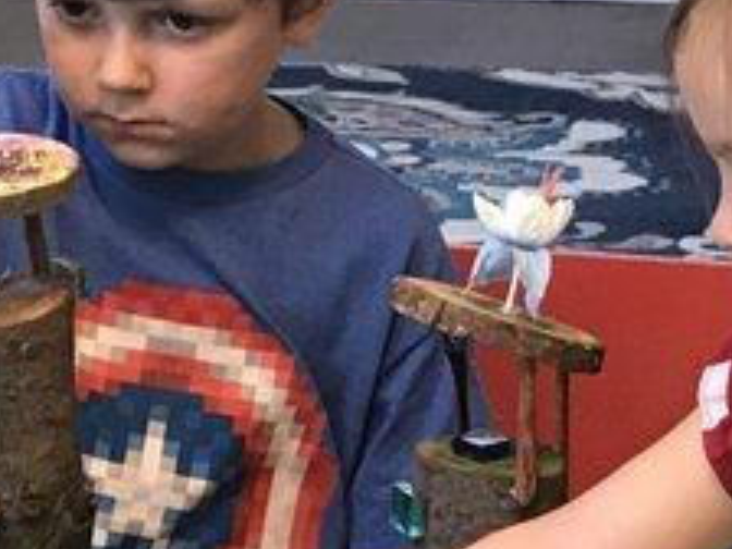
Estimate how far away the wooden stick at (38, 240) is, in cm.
124.2
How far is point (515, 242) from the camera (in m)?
1.29
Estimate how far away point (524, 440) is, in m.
1.23
